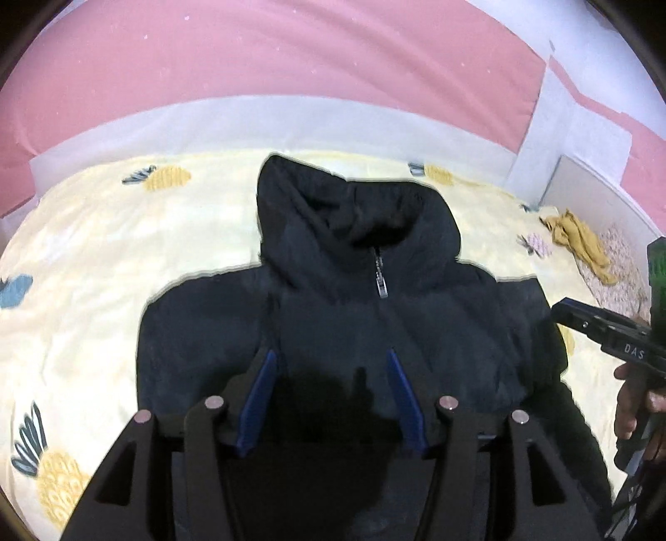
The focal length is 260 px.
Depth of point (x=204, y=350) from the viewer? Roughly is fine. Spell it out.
one hundred sixty-five millimetres
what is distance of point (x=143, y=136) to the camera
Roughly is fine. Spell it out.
four hundred thirty-one millimetres
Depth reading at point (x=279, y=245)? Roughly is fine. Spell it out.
two hundred eighty-five millimetres
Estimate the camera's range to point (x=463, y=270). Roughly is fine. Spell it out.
three hundred thirty-six millimetres
